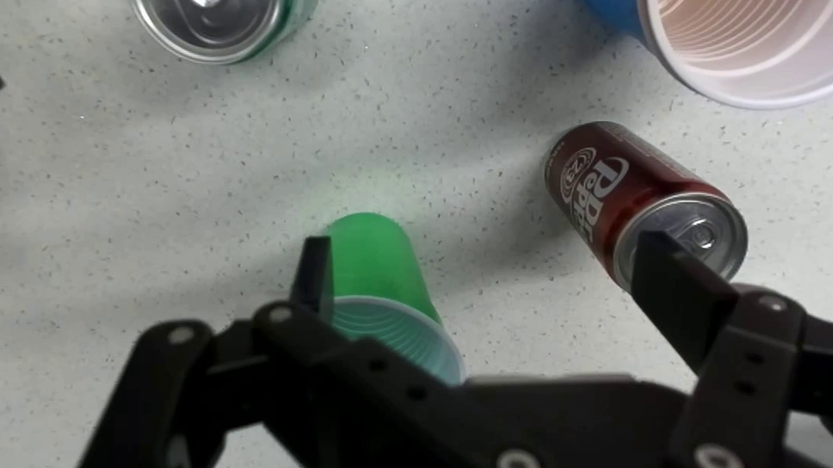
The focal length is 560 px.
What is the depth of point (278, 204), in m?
0.343
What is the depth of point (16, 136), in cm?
32.9
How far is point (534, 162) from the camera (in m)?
0.330
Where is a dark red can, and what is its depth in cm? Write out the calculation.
Position in the image: (620, 183)
Endpoints: (605, 269), (677, 162)
Size in pixels = √((677 − 605)² + (269 − 162)²) = 129 px
Physical size ≈ 5.8 cm
Depth = focal length × physical size / size in pixels = 560 × 5.8 / 129 = 25.2 cm
